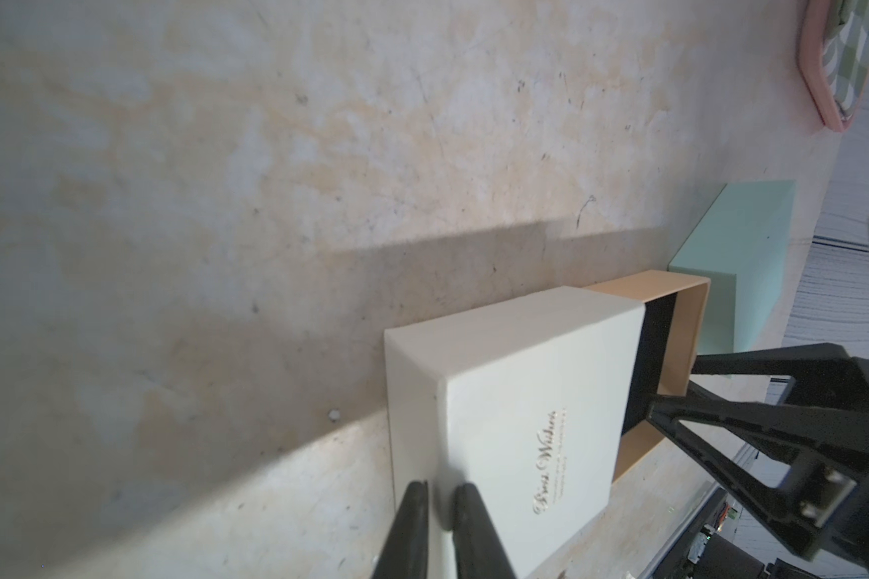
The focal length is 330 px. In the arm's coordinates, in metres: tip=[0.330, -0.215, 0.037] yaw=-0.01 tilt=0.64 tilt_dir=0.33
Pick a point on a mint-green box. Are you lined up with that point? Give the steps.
Mint-green box: pixel (735, 247)
Where the gripper would land if lowered straight down: (406, 463)
Error right in the image ≈ 0.216 m
Error up in the image ≈ 0.050 m
Image right, in the arm's axes = (cos(yaw), sin(yaw)) = (cos(-0.01), sin(-0.01)) = (1.000, -0.010)
Image up, in the arm's axes = (-sin(yaw), cos(yaw)) = (0.010, 1.000)
Move = error right × image right + error up × image up = 0.216 × (1.000, -0.010) + 0.050 × (0.010, 1.000) = (0.216, 0.048) m
New position = tip + move = (0.330, -0.215) + (0.216, 0.048) = (0.546, -0.167) m
Distance to move = √(0.216² + 0.048²) = 0.221 m
Lined up (within 0.02 m)? 0.221 ≥ 0.02, so no
